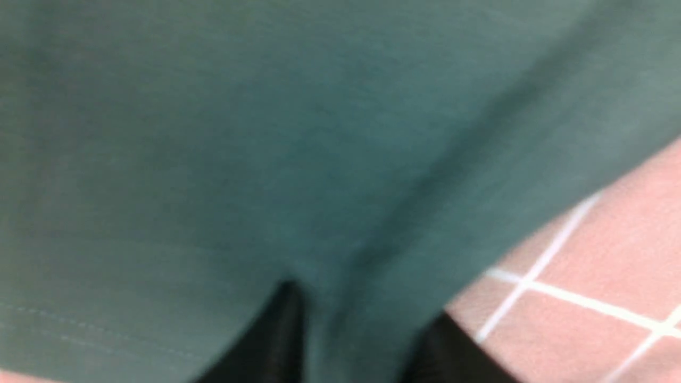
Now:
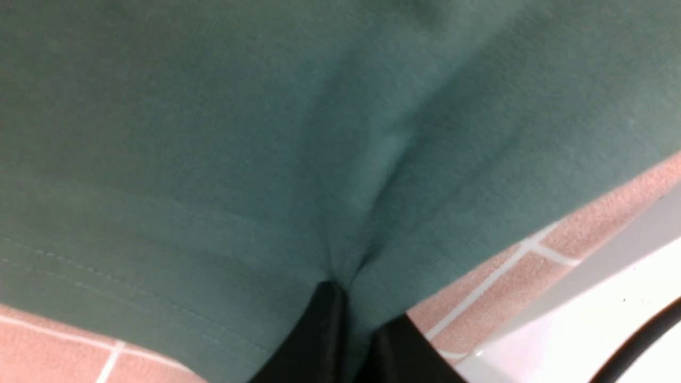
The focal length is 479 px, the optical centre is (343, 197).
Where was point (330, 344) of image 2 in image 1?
on the gripper
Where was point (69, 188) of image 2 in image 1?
out of view
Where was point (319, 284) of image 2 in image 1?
on the gripper
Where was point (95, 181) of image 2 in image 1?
out of view
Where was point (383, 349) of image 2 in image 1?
on the gripper
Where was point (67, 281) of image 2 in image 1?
out of view
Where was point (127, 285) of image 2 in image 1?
out of view
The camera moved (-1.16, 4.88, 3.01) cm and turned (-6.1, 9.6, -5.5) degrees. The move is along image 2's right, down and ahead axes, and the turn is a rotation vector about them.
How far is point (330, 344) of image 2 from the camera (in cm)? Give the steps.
Same point in image 1: it moves with the camera, so can't triangulate
Depth by eye ≈ 8.6 cm
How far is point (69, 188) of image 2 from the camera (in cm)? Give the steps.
Same point in image 1: out of view, so can't triangulate
Depth by eye ≈ 10.2 cm
